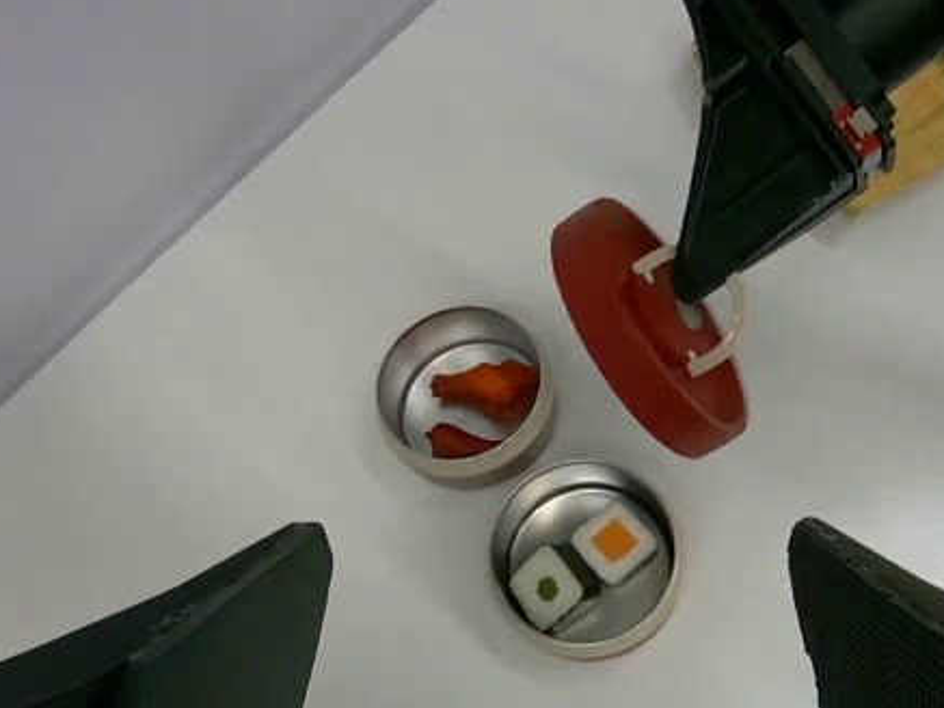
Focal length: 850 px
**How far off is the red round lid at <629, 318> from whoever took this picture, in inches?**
Estimated at 12.6 in.

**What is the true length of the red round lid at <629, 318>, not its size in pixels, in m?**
I make the red round lid at <629, 318> about 0.110 m.

